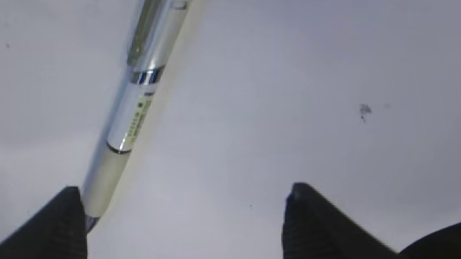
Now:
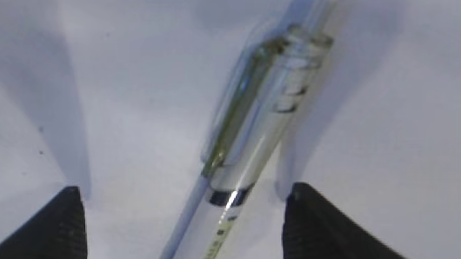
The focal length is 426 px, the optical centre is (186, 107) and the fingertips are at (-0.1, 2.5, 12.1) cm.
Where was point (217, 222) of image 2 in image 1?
[138, 97]
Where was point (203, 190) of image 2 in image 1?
[129, 75]
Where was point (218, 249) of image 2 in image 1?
[140, 119]
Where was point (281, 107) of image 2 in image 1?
[176, 5]
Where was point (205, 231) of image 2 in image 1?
[130, 105]
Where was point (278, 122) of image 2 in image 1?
[177, 17]
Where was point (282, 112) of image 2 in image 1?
[178, 9]
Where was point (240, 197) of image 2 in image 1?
[154, 76]
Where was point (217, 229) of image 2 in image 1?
[138, 102]
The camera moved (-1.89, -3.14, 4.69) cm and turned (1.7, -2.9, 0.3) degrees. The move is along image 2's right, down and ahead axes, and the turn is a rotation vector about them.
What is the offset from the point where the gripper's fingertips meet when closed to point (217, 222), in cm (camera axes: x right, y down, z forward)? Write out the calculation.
In image 1: (138, 97)
Lens distortion: small
With the camera's turn undone = (138, 97) rotated by (-1.7, 2.9, -0.3) degrees = (160, 110)
Parallax in y = 110 - 222 = -112 px
Pixels from centre = 110 - 107 = 3 px
Depth = (focal length * move down - pixels from centre * move ahead) / parallax = (426 * (-3.14) - 3 * 4.69) / (-112) = (-1337.64 - 14.07) / (-112) = -1351.71 / (-112) = 12.1 cm
Right of the camera = (x - centre x) * depth / focal length = (217 - 186) * 12.1 / 426 = 0.9 cm
Down from the camera = (y - centre y) * depth / focal length = (222 - 107) * 12.1 / 426 = 3.3 cm
Offset = (right, down, depth) - fingertips = (0.9, 3.3, 12.1) - (-0.1, 2.5, 12.1) = (1.0, 0.8, 0.0) cm
Is that point where the fingertips would close? yes
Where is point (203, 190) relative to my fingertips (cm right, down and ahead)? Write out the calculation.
In image 1: (129, 75)
Lens distortion: small
With the camera's turn undone = (129, 75) rotated by (-1.7, 2.9, -0.3) degrees = (151, 88)
Parallax in y = 88 - 190 = -102 px
Pixels from centre = 88 - 107 = -19 px
Depth = (focal length * move down - pixels from centre * move ahead) / parallax = (426 * (-3.14) - (-19) * 4.69) / (-102) = (-1337.64 - (-89.11)) / (-102) = -1248.53 / (-102) = 12.2 cm
Right of the camera = (x - centre x) * depth / focal length = (203 - 186) * 12.2 / 426 = 0.5 cm
Down from the camera = (y - centre y) * depth / focal length = (190 - 107) * 12.2 / 426 = 2.4 cm
Offset = (right, down, depth) - fingertips = (0.5, 2.4, 12.2) - (-0.1, 2.5, 12.1) = (0.6, -0.1, 0.1) cm
Is that point where the fingertips would close? yes
